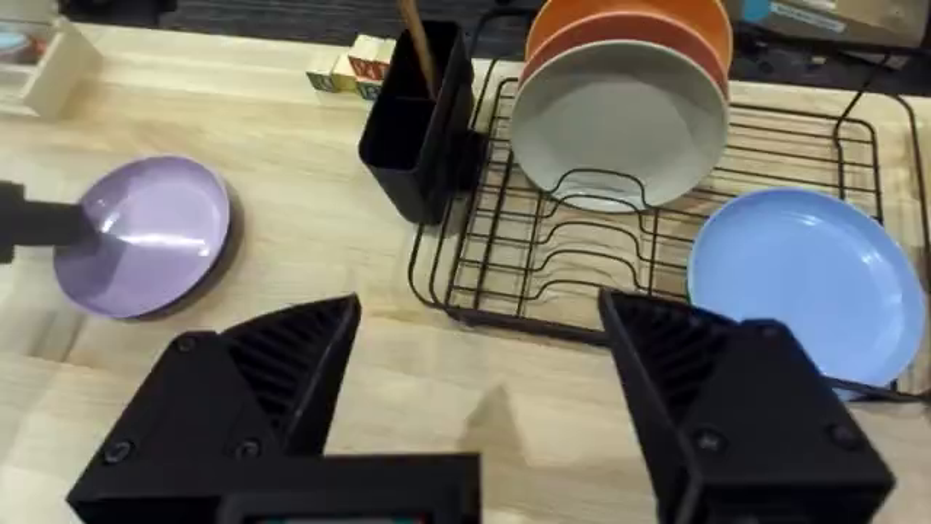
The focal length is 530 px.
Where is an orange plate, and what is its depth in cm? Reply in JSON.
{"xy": [626, 22], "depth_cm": 39.1}
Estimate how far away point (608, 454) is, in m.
0.430
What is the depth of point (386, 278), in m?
0.508
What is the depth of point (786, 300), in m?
0.444
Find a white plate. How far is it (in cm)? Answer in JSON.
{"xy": [618, 118], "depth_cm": 45.1}
